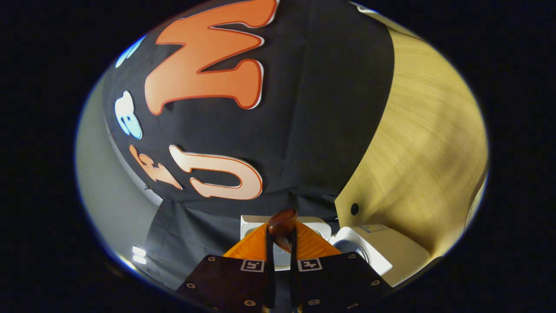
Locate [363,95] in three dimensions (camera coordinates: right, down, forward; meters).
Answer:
(0.203, -0.176, 0.262)

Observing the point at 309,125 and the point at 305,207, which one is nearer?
the point at 309,125

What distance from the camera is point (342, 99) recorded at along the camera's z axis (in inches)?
10.58

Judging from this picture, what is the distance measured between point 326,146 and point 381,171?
0.696ft

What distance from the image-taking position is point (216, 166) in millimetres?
384

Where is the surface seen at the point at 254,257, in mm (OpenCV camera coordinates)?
(-18, 77, 72)

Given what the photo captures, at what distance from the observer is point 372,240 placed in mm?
165

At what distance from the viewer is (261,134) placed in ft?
1.05

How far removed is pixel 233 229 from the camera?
0.68 metres

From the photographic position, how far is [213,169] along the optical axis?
0.39 metres

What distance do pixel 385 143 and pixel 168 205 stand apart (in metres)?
1.21

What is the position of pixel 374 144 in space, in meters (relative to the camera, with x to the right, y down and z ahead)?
(0.319, -0.059, 0.392)

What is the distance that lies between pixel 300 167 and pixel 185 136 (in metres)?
0.34

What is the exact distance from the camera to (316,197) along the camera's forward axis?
0.63 metres

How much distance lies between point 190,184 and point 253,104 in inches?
17.51

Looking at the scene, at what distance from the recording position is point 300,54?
194mm

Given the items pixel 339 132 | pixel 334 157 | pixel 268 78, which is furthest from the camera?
pixel 334 157

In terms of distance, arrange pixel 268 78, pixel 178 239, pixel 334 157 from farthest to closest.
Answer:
pixel 178 239 → pixel 334 157 → pixel 268 78

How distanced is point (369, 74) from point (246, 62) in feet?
0.91

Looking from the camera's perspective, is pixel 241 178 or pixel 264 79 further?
pixel 241 178

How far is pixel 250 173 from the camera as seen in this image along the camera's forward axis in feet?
1.35

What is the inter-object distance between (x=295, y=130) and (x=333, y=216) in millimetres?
561

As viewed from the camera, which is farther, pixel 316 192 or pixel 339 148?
pixel 316 192
